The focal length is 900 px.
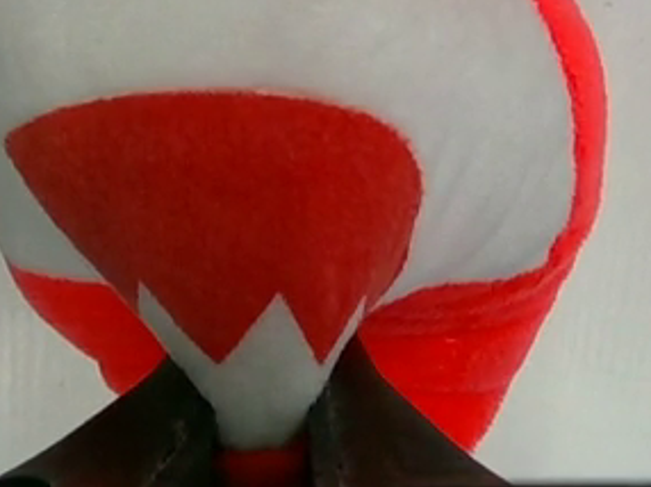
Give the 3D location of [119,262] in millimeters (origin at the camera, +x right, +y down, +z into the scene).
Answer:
(-23, 2, 101)

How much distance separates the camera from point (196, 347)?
0.101 meters

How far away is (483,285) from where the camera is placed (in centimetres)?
13.0

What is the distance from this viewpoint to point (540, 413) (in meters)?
0.298

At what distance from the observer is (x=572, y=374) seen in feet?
0.973

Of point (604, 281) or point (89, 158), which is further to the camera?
point (604, 281)

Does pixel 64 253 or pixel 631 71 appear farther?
pixel 631 71

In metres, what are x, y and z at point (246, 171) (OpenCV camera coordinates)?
(-0.008, -0.008, 0.096)

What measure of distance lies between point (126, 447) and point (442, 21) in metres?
0.059

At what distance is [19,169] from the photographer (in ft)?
0.342

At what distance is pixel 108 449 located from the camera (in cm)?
8.5

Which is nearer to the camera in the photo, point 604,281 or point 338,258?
point 338,258

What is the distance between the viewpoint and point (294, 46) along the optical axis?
3.78 inches

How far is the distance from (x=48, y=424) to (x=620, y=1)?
8.58 inches

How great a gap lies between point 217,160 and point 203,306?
1.6cm

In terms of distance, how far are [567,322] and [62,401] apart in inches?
6.34

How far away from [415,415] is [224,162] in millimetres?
33

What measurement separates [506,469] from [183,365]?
0.720 feet

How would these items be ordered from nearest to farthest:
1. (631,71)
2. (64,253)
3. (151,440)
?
(151,440) → (64,253) → (631,71)

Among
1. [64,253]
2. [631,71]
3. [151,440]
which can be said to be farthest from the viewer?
[631,71]

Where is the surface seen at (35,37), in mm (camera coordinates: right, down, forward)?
(-31, -22, 96)

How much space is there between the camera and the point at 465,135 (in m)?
0.110

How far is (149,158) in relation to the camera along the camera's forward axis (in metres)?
0.096
